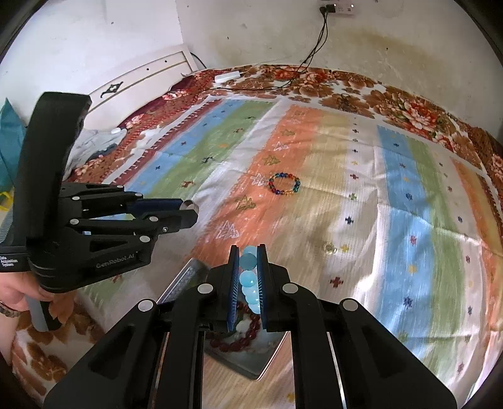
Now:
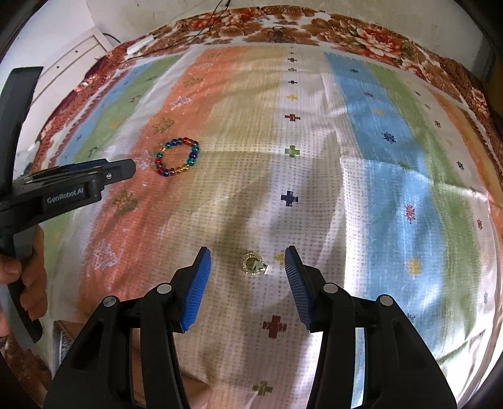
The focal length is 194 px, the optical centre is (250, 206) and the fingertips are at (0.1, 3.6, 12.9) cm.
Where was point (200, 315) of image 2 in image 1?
[296, 272]
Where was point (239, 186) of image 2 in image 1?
[323, 210]
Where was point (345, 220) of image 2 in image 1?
[376, 236]
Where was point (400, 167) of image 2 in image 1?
[411, 214]
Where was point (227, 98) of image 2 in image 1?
[314, 153]
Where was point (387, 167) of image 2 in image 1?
[403, 213]
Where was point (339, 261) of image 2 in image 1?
[371, 256]
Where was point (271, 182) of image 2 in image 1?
[340, 210]
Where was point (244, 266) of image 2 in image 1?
[324, 248]
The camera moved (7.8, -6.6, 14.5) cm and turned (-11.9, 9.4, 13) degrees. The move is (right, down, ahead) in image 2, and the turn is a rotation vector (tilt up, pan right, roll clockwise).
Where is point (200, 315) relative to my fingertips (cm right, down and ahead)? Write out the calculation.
In image 1: (296, 272)
Lens distortion: too large to triangulate
Estimated depth ≈ 14.2 cm
Right of the camera ≈ -4.3 cm
Down from the camera ≈ 9.3 cm
Offset = (right, down, depth) - fingertips = (-4.3, 9.3, 14.2) - (0.1, 3.6, 12.9) = (-4.4, 5.7, 1.3) cm
Between the fingers? no
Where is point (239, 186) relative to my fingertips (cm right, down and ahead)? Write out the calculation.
In image 1: (323, 210)
Lens distortion: too large to triangulate
Estimated depth ≈ 19.4 cm
Right of the camera = (x - centre x) · depth / focal length = (239 - 250) · 19.4 / 194 = -1.1 cm
Down from the camera = (y - centre y) · depth / focal length = (186 - 206) · 19.4 / 194 = -2.0 cm
Offset = (right, down, depth) - fingertips = (-1.1, -2.0, 19.4) - (0.1, 3.6, 12.9) = (-1.2, -5.6, 6.5) cm
Between the fingers? no
